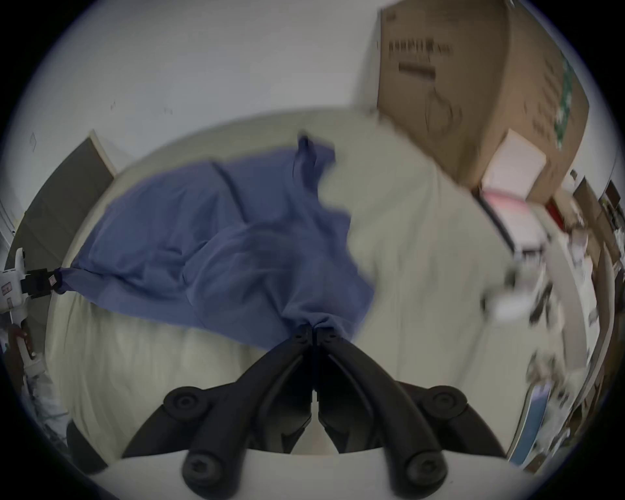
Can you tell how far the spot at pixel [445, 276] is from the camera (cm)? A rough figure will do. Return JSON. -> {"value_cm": 16}
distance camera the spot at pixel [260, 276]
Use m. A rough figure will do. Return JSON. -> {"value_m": 0.16}
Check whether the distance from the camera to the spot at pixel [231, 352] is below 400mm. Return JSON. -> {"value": true}
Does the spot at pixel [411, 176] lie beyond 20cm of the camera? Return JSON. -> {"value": true}
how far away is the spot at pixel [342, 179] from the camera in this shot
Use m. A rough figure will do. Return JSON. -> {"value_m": 0.26}
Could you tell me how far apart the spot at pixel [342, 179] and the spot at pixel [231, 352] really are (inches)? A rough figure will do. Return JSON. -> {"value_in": 10}
